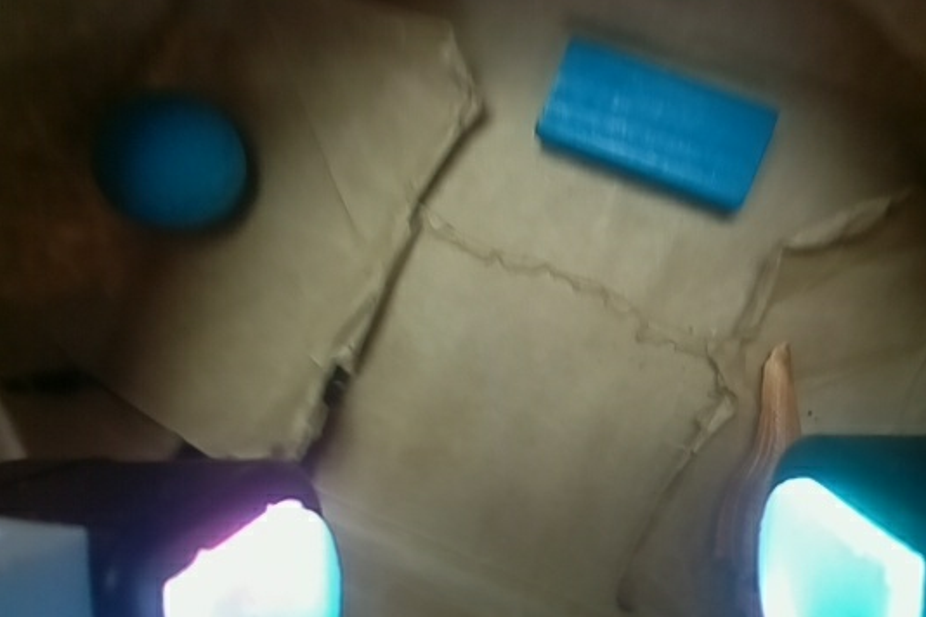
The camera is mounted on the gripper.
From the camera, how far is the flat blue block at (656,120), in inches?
6.3 inches
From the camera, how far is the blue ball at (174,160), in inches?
6.6 inches
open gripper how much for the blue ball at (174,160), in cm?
4.9 centimetres
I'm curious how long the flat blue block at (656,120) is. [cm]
6.3 centimetres
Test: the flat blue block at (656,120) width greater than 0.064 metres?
No
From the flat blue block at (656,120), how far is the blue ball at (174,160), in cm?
14.4 centimetres
